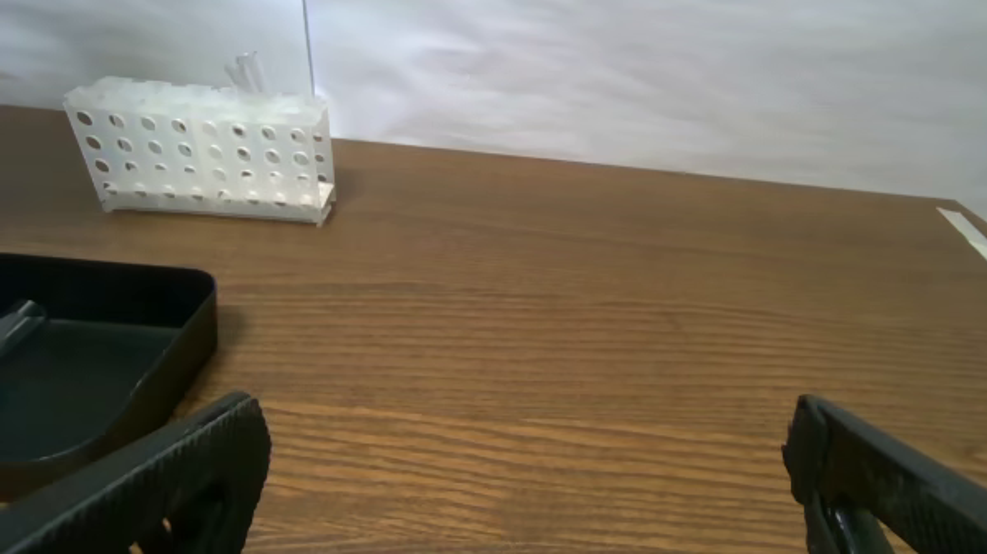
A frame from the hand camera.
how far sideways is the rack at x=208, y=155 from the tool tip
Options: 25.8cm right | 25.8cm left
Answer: 25.8cm left
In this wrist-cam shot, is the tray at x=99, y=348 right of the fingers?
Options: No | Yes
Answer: No
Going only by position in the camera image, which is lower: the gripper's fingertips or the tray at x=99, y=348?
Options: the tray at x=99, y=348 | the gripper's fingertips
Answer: the gripper's fingertips
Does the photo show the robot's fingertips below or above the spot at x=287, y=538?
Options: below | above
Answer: above
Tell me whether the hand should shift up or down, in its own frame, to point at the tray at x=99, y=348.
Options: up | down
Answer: down
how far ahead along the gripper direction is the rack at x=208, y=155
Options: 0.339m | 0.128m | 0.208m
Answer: 0.339m
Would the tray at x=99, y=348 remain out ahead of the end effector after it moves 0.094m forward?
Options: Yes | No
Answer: Yes
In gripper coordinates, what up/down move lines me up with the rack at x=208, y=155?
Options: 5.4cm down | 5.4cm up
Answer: 5.4cm down
